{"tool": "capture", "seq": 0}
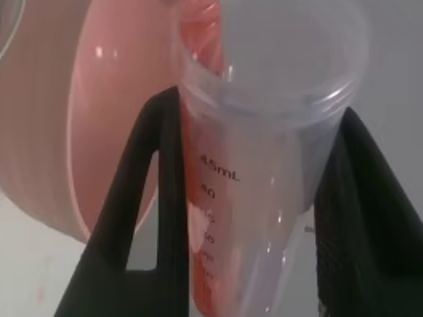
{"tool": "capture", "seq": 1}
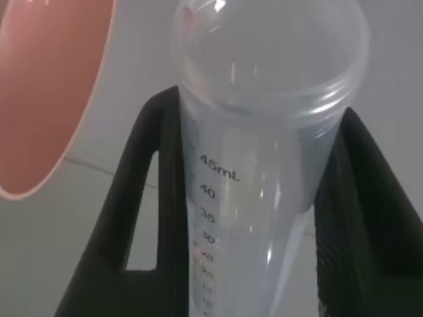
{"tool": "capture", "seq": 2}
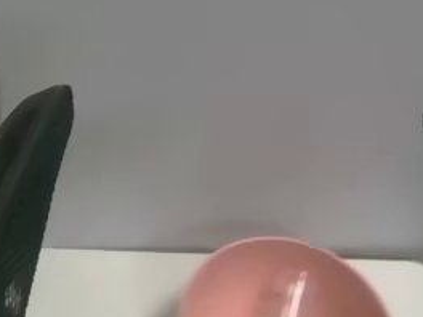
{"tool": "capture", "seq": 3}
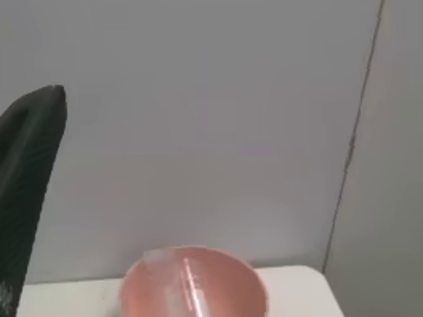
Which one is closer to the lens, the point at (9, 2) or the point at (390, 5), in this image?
the point at (9, 2)
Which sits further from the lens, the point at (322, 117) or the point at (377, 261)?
the point at (377, 261)
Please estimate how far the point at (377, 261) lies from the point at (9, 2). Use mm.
about 556 millimeters
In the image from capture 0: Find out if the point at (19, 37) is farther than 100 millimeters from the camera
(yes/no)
yes
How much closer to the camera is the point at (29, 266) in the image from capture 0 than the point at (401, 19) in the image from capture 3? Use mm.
215 millimeters
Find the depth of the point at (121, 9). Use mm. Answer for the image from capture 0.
about 283 millimeters
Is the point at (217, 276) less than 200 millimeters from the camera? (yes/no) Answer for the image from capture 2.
no
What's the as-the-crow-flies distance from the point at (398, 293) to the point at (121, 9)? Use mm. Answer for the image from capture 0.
about 243 millimeters
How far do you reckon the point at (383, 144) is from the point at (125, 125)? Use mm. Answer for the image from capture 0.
about 188 millimeters
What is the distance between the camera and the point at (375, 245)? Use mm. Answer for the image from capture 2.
about 488 millimeters
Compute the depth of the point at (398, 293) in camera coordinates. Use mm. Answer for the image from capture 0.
about 77 millimeters
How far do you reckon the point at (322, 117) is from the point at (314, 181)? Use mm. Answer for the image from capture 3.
about 85 millimeters
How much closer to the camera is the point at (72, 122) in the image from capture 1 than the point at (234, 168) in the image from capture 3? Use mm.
286 millimeters
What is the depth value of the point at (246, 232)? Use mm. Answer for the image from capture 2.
about 456 millimeters
